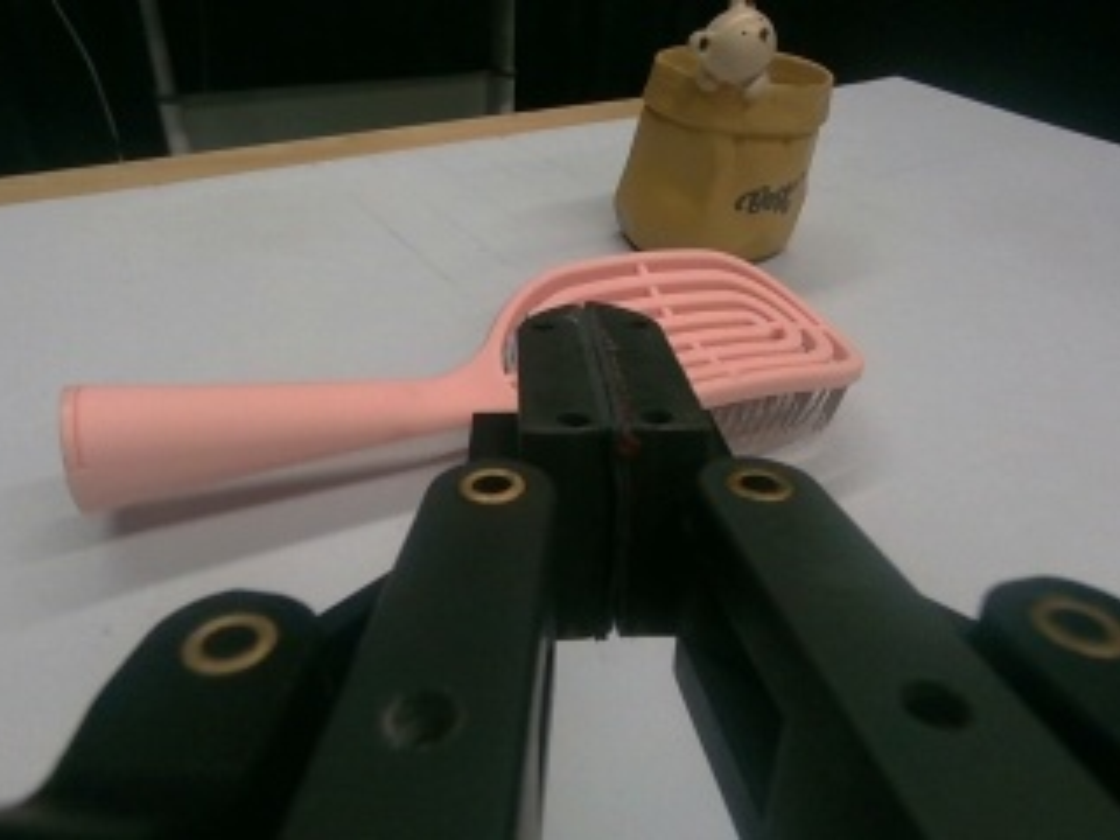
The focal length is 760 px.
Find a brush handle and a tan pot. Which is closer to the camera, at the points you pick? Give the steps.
Brush handle: at (159, 442), depth ≈ 18.0 cm
Tan pot: at (708, 194), depth ≈ 31.1 cm
Depths: 18.0 < 31.1
Closer: brush handle
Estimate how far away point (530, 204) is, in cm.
38.7
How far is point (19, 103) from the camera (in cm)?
137.3
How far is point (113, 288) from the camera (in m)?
0.290
